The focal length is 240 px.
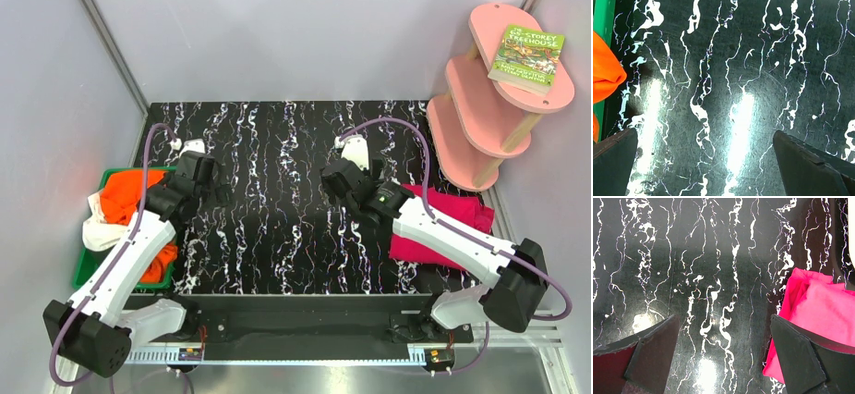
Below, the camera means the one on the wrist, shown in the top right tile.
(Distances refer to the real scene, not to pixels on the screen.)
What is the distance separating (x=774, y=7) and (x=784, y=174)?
24.7 cm

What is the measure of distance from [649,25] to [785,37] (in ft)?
0.585

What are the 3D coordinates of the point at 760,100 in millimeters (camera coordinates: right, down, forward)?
(48, 3, 326)

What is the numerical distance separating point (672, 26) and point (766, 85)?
14.5 centimetres

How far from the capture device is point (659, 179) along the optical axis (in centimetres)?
32.2

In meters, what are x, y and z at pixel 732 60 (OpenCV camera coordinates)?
(0.010, -0.050, 0.318)

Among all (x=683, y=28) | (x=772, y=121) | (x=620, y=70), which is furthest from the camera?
(x=772, y=121)

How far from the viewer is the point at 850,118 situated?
34.0cm

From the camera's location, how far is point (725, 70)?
1.045 ft

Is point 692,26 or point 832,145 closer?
point 692,26

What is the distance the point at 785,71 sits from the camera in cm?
32.6

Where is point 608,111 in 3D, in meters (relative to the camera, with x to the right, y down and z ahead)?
(-0.155, 0.018, 0.309)

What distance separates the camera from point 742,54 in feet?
1.046

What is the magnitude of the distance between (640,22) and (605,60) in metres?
0.095

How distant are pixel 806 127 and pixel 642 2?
27.3 cm

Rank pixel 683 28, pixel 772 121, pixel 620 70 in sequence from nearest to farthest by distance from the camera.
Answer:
1. pixel 620 70
2. pixel 683 28
3. pixel 772 121

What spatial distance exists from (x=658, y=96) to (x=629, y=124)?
0.055 metres

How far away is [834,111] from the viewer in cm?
33.7

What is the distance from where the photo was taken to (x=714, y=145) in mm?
325

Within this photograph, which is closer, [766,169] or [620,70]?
[620,70]

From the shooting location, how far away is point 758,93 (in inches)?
12.79

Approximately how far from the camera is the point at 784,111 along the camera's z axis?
330 mm
